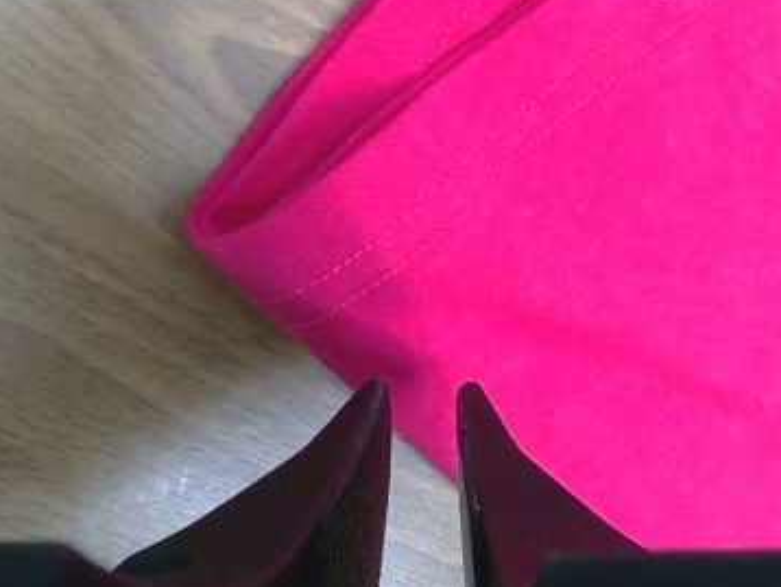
Q: How far off is the red cloth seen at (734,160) from the hand's fingertips?
A: The separation between the fingertips and the red cloth measures 3.8 in.
